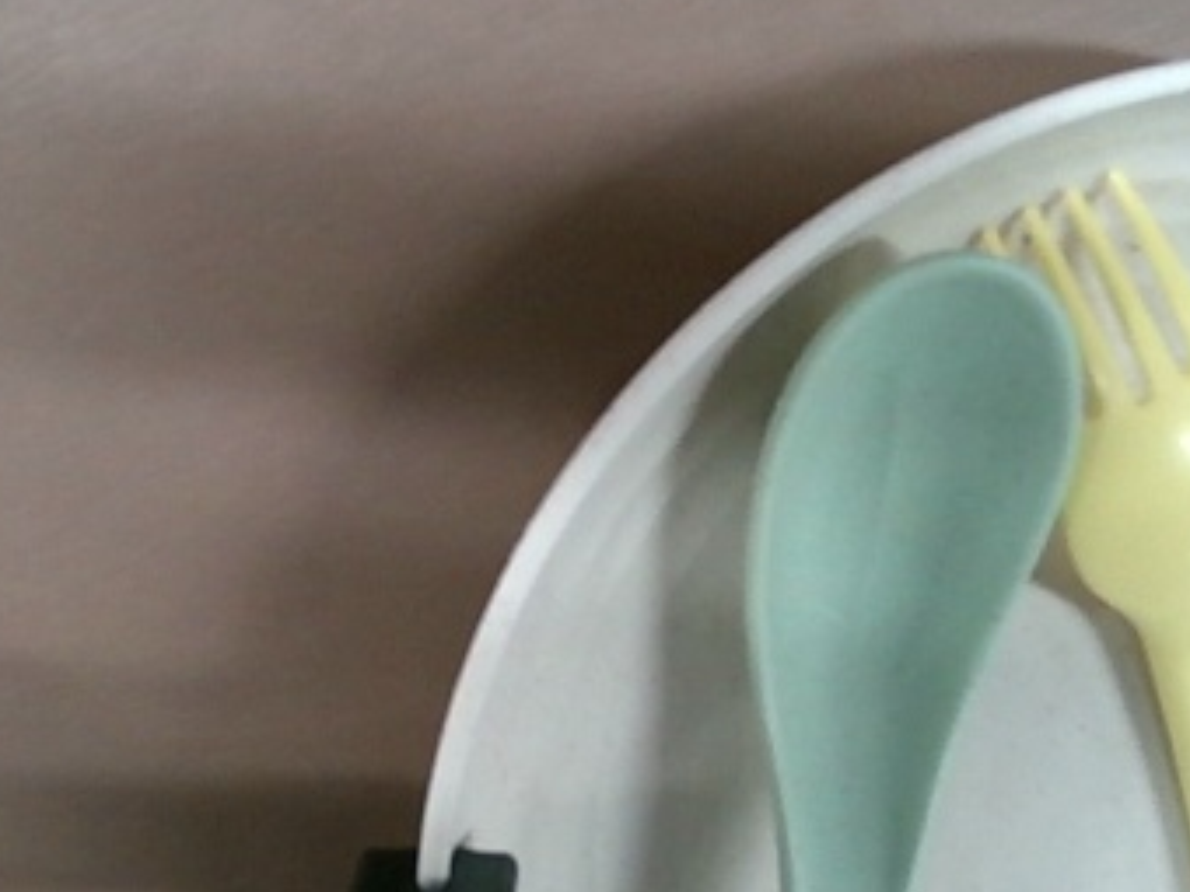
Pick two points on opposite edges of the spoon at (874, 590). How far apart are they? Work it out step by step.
True span ≈ 7.7 cm
Edge pixels: (781, 886), (980, 256)
Apparent span = sqrt((980 - 781)^2 + (886 - 256)^2) = 661 px
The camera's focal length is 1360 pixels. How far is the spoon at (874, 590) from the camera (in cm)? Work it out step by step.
Depth = focal length * true span / apparent span = 1360 * 7.7 / 661 = 15.8 cm
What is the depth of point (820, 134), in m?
0.165
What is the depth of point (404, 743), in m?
0.180
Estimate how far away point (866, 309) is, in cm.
14.6
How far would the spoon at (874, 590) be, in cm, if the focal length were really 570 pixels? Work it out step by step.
Depth = focal length * true span / apparent span = 570 * 7.7 / 661 = 6.6 cm
